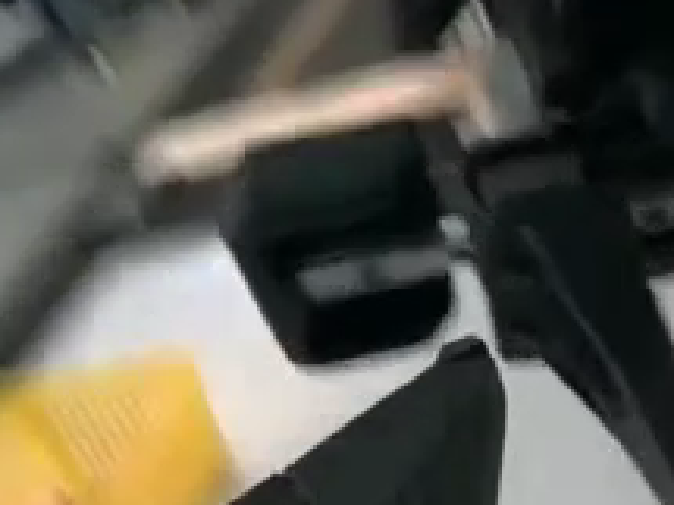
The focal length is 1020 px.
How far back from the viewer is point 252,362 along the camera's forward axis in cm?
57.8

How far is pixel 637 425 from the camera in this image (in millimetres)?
175

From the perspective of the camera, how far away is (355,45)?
339.7 centimetres

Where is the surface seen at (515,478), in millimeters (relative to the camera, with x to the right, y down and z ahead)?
(74, 93, 418)

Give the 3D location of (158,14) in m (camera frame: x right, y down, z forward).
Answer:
(-0.748, -1.051, 4.756)

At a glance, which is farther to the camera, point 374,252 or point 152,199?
point 152,199

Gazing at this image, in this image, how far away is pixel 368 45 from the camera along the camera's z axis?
334.3 centimetres

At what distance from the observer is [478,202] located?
0.660 feet

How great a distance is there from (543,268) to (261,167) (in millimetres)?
61

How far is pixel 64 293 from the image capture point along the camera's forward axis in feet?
2.454

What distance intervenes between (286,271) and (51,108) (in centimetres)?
417.3

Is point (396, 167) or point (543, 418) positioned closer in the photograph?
point (396, 167)

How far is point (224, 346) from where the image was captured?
1.979 feet

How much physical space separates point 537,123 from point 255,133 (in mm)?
623

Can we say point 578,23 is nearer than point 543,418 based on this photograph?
Yes

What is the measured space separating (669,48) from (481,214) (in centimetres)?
5.2

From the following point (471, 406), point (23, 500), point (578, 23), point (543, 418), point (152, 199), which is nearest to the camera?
point (471, 406)

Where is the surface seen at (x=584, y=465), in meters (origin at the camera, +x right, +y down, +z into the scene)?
(0.100, 0.087, 0.405)

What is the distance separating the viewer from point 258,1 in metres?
4.265

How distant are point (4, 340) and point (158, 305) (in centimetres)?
9.8

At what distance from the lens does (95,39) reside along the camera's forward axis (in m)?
4.617

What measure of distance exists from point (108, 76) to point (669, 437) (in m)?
4.198

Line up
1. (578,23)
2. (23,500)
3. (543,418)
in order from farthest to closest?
(23,500)
(543,418)
(578,23)
